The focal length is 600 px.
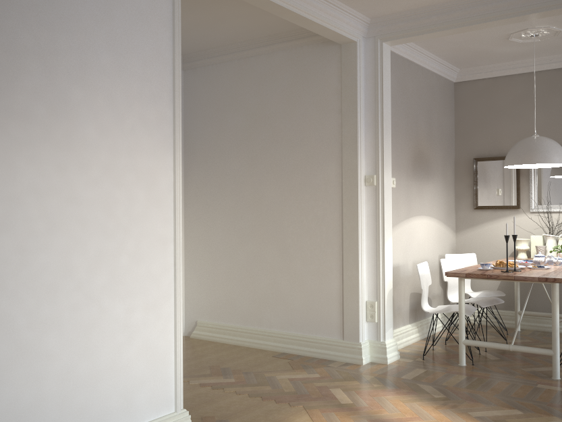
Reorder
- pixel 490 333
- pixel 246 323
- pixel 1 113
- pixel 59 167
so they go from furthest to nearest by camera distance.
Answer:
pixel 490 333
pixel 246 323
pixel 59 167
pixel 1 113

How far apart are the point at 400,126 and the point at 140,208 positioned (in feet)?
10.5

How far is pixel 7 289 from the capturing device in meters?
2.42

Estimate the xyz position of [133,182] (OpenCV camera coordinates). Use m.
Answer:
(-0.73, -0.14, 2.96)

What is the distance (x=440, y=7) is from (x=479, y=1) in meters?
0.29

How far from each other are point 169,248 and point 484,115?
4.55m

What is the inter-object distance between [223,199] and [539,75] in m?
3.50

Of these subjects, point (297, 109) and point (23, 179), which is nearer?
point (23, 179)

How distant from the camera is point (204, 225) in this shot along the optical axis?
231 inches

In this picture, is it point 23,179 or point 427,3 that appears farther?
point 427,3

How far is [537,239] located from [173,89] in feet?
14.5

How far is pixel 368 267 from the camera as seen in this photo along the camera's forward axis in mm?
4960

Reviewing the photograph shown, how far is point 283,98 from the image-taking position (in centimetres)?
531

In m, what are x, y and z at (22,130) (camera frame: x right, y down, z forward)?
(-1.08, -0.33, 2.48)

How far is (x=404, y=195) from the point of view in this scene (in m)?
5.59

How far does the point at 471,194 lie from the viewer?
6.60 m

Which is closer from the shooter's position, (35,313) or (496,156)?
(35,313)

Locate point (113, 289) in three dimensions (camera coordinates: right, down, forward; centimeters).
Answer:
(-80, 37, 285)

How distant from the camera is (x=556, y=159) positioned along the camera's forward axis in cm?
505

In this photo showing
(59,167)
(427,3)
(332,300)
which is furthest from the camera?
(332,300)

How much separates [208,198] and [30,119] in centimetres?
335

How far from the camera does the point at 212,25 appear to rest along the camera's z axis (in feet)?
16.3

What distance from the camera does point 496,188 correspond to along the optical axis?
253 inches
